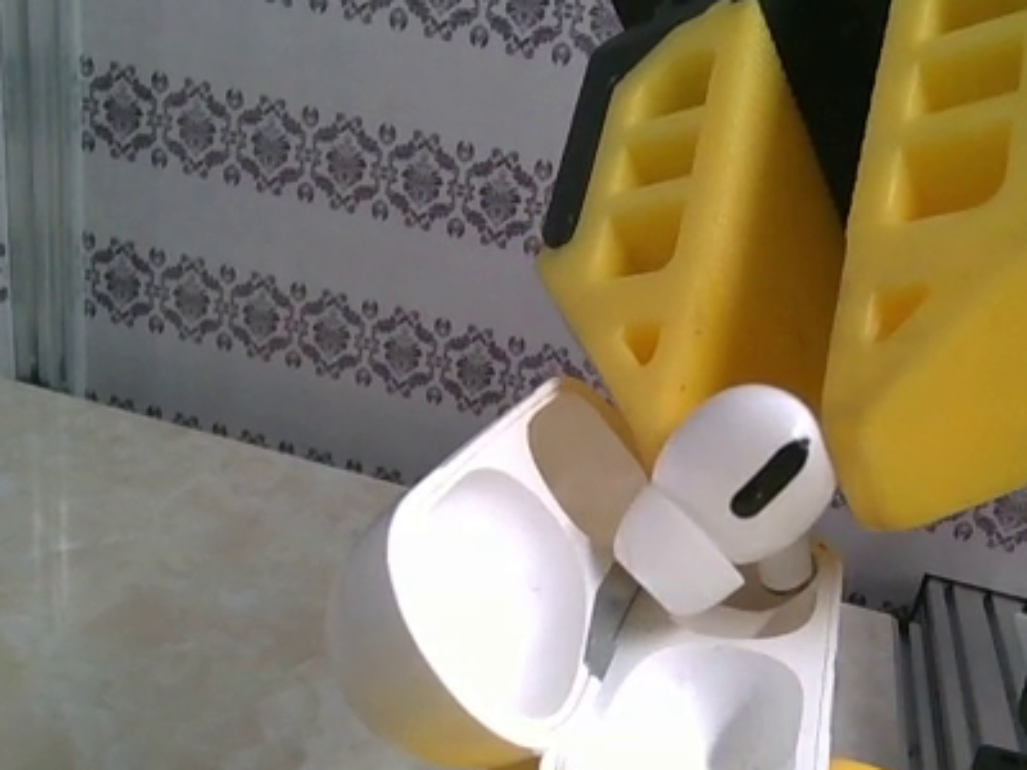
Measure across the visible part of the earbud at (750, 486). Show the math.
True span ~ 2.3 cm
Opposite edges: (678, 615), (799, 401)
Apparent span = sqrt((799 - 678)**2 + (615 - 401)**2) = 246 px
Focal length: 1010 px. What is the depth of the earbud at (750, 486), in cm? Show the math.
Distance from the camera = focal length * true span / apparent span = 1010 * 2.3 / 246 = 9.4 cm
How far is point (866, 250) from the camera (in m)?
0.09
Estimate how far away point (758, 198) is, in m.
0.12
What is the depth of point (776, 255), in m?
0.12
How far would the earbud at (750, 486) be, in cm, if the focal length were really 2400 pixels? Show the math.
Distance from the camera = focal length * true span / apparent span = 2400 * 2.3 / 246 = 22.4 cm
